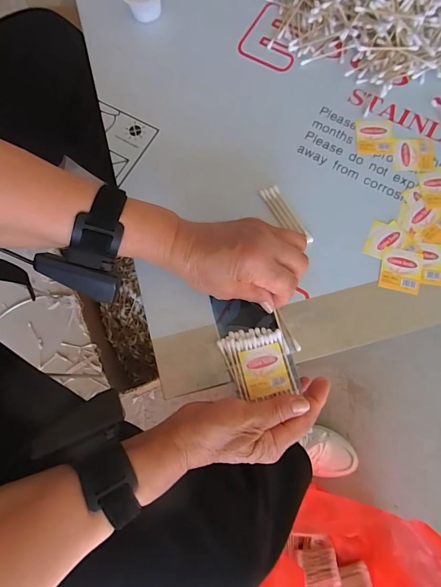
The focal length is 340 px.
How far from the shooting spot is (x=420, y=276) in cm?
33.7

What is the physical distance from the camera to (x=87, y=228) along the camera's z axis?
9.94 inches

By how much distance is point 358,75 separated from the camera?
1.277ft

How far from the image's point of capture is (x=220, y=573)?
0.884 feet

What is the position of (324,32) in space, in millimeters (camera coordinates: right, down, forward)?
(122, -309, 400)

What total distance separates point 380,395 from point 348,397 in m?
0.072

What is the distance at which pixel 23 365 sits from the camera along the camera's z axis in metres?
0.323

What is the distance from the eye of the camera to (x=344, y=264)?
0.344 meters

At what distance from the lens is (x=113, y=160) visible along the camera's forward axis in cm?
37.5

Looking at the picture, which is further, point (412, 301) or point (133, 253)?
point (412, 301)

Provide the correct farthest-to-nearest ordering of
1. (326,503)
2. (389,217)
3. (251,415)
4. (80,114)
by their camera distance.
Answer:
1. (326,503)
2. (80,114)
3. (389,217)
4. (251,415)

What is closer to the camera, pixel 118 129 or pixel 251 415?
pixel 251 415

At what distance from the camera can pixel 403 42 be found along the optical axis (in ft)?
1.258

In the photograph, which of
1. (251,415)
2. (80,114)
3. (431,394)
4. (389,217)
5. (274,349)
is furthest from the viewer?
(431,394)

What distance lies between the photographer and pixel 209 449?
0.871 ft

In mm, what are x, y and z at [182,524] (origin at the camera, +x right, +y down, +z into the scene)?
(-31, 186, 272)

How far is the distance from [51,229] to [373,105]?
0.367m

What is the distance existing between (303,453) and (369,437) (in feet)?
0.793

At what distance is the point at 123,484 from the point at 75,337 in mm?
604

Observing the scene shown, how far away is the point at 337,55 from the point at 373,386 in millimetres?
642

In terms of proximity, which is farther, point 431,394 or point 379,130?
point 431,394

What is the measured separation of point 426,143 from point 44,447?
1.545ft

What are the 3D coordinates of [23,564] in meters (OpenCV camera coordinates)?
(-0.118, 0.163, 0.203)
